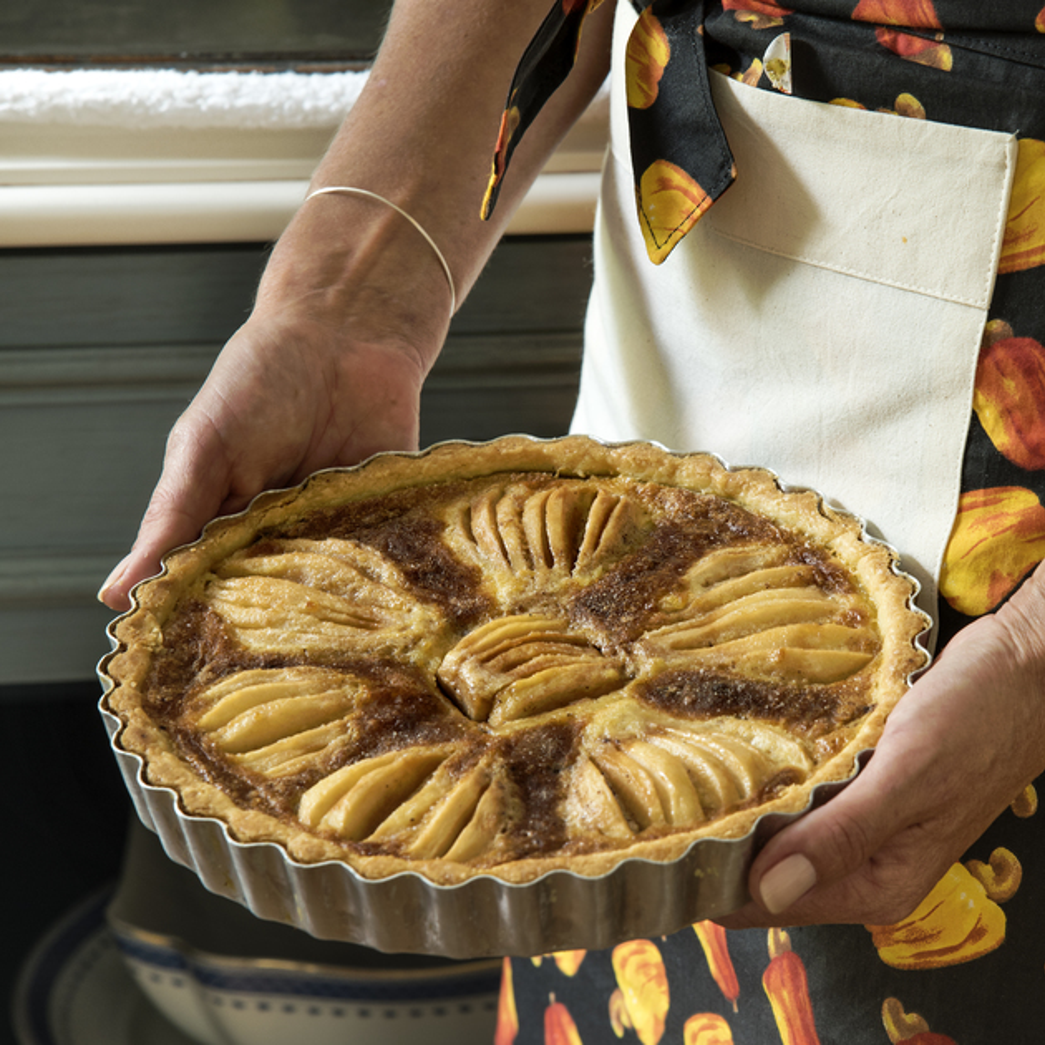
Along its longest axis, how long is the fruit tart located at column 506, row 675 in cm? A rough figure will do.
My estimate is 27 cm.

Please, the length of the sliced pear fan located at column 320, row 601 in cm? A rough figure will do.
It measures roughly 8 cm.

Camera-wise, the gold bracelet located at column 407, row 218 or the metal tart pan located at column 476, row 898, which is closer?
It looks like the metal tart pan is nearer.

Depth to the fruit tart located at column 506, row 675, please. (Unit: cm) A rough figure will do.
About 59 cm from the camera.

